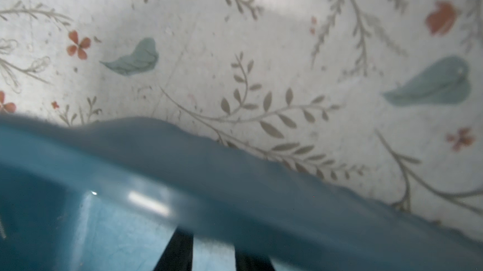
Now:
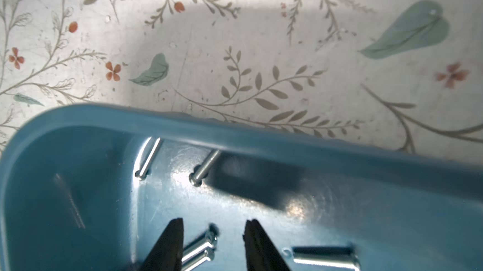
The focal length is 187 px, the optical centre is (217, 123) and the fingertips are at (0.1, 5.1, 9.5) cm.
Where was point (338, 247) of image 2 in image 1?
out of view
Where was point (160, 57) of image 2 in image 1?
[150, 42]
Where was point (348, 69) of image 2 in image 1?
[366, 110]
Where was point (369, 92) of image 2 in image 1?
[381, 139]
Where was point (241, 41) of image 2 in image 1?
[257, 49]
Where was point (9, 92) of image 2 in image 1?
out of view
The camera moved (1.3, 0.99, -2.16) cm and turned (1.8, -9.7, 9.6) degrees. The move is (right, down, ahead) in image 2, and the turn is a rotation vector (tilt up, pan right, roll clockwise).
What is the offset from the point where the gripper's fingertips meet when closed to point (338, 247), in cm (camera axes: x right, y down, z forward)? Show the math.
Same point in image 1: out of view, so can't triangulate
Depth by eye ≈ 10.7 cm
Right of the camera ≈ 7.0 cm
Down from the camera ≈ 6.6 cm
From the fingertips = (right, down, depth) - fingertips = (7.0, 6.6, 10.7) - (0.1, 5.1, 9.5) = (6.9, 1.5, 1.2) cm
Would closing now pinch that exact spot? no
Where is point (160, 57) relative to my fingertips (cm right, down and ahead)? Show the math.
Same point in image 1: (150, 42)
Lens distortion: small
Corrected for the turn = (150, 42) rotated by (-1.8, 9.7, -9.6) degrees = (173, 62)
Shift in x = 173 - 160 = 13 px
Pixels from centre = 173 - 217 = -44 px
Depth = (focal length · move right - pixels from centre · move ahead) / shift = (187 · 1.3 - (-44) · (-2.16)) / 13 = (243.1 - 95.04) / 13 = 148.06 / 13 = 11.4 cm
Right of the camera ≈ -3.4 cm
Down from the camera ≈ -3.8 cm
From the fingertips = (right, down, depth) - fingertips = (-3.4, -3.8, 11.4) - (0.1, 5.1, 9.5) = (-3.5, -8.9, 1.9) cm
Would closing now pinch that exact spot? no
